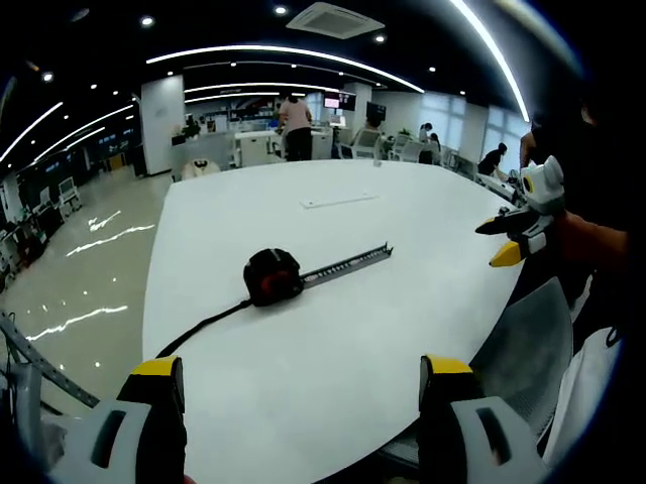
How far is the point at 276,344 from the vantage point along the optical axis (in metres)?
0.28

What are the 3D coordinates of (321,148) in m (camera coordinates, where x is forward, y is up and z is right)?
(3.450, 1.869, 0.199)

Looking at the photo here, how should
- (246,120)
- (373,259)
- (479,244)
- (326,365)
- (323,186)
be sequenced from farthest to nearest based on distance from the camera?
(246,120), (323,186), (479,244), (373,259), (326,365)

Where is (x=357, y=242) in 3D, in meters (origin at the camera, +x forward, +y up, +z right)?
(0.495, 0.029, 0.111)

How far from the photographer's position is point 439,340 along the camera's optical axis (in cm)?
28.3

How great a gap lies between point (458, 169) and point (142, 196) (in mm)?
7348

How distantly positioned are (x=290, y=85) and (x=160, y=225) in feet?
22.67

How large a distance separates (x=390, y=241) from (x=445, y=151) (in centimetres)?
599.2

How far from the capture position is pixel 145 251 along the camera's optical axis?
1.84m

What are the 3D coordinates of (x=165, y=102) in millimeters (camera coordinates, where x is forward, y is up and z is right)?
(3311, 3730, -3543)

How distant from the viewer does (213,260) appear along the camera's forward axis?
0.42 metres

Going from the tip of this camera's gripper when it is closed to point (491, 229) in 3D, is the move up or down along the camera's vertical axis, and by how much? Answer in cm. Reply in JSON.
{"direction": "up", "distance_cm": 10.1}

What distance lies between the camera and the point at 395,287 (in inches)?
14.93

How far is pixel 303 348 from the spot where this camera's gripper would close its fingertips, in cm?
17.8

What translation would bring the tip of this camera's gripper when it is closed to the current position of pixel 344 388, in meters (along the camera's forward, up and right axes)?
(0.116, -0.111, 0.040)

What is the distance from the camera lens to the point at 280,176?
0.88 m

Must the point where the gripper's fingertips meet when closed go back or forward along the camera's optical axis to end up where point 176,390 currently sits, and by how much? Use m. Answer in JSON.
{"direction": "back", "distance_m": 0.051}

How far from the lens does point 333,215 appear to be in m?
0.61

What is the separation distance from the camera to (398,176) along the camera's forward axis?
105.3 centimetres

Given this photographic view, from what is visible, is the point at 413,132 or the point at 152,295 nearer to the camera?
the point at 152,295

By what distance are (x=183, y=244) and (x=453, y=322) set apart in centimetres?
60.3

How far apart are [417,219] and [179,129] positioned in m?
5.72

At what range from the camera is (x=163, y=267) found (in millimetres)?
388

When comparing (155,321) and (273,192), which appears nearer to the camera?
(155,321)

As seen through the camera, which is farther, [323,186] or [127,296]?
[127,296]

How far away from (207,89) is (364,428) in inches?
283.50

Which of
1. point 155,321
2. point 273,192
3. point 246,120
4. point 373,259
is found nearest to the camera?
point 155,321
